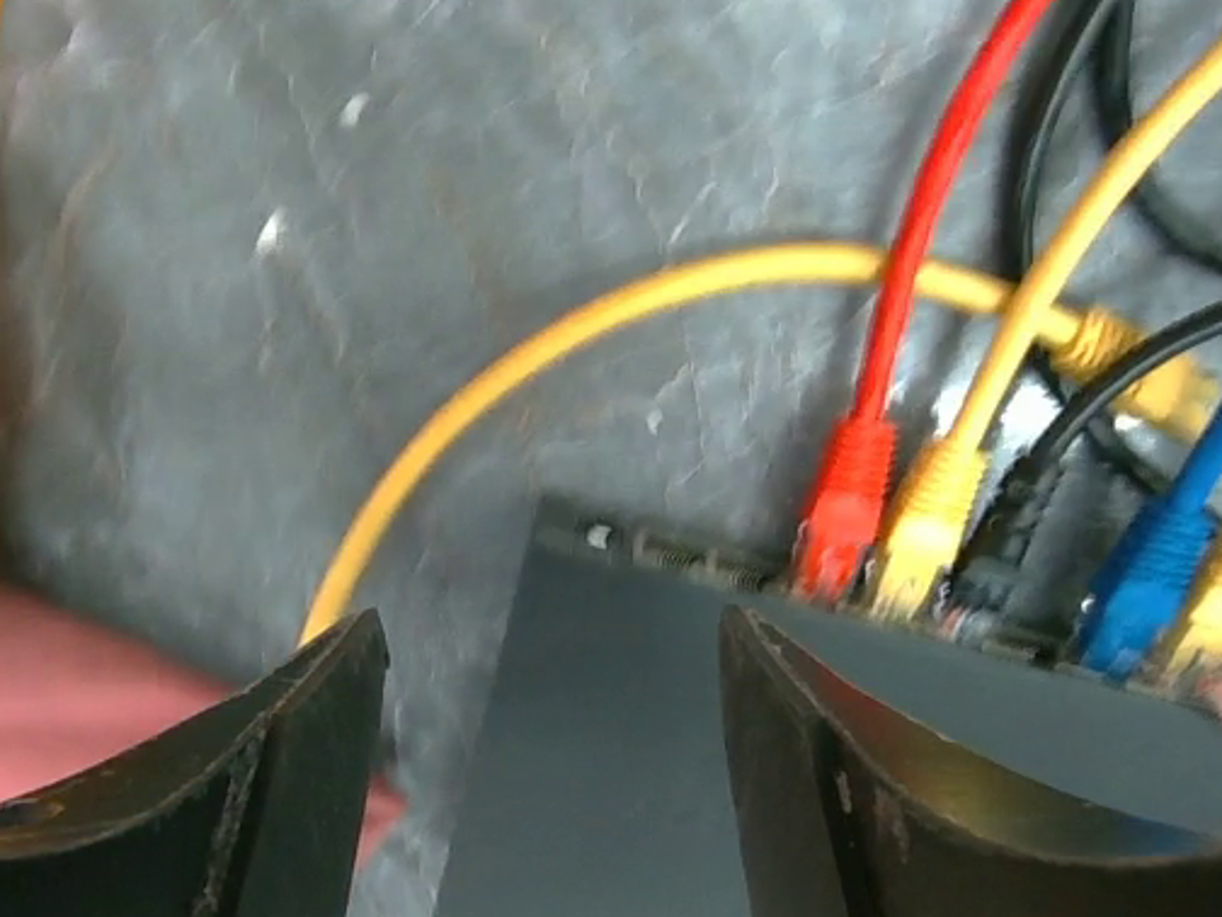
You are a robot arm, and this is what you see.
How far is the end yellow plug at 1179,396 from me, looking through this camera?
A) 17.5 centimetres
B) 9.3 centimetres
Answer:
A) 17.5 centimetres
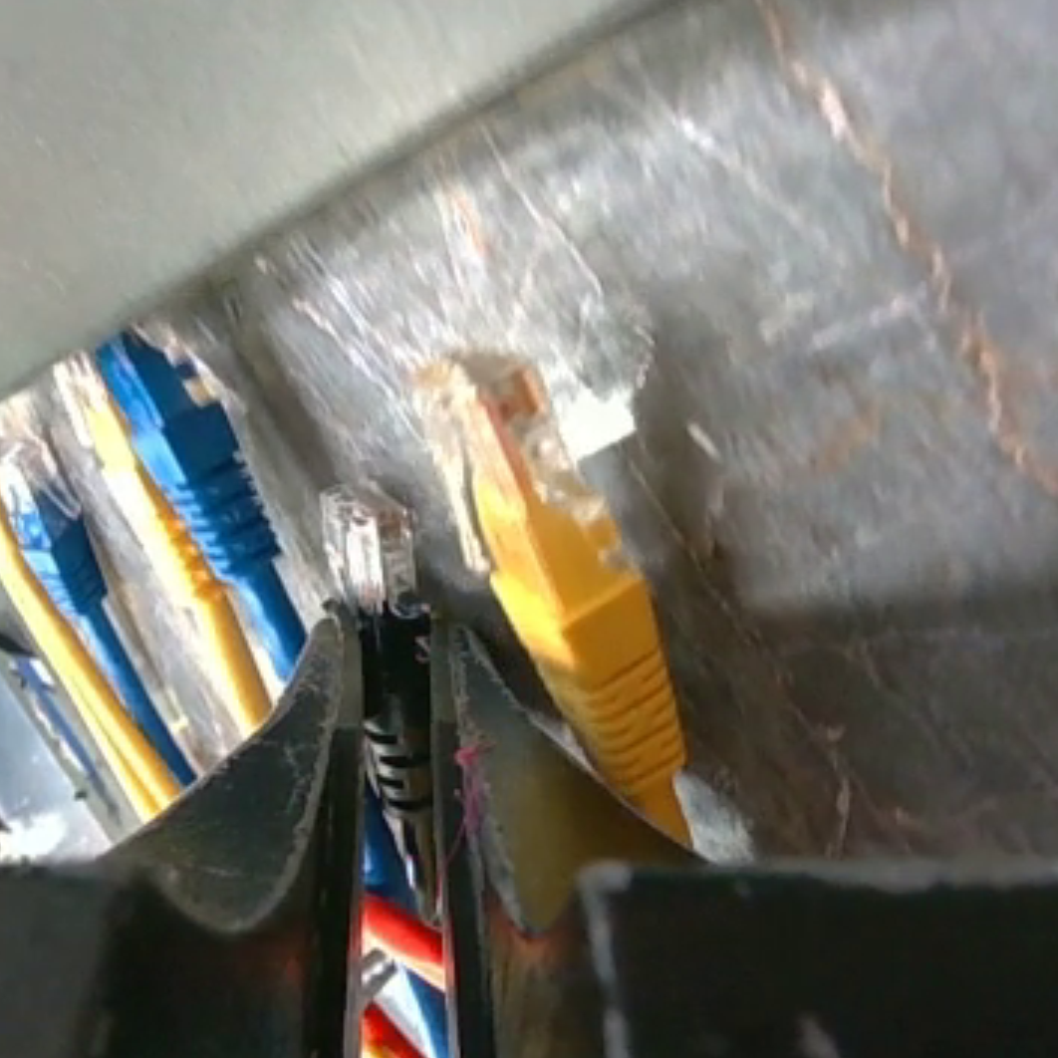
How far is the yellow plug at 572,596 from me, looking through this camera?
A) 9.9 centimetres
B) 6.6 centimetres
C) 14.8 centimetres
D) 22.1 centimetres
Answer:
A) 9.9 centimetres
